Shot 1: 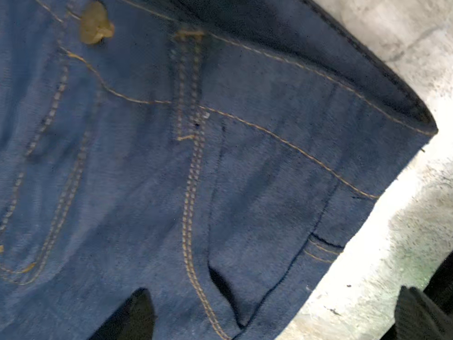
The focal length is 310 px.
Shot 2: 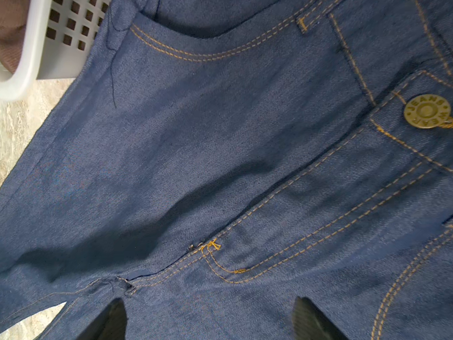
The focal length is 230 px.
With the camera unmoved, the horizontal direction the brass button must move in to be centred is left.
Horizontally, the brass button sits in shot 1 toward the left.
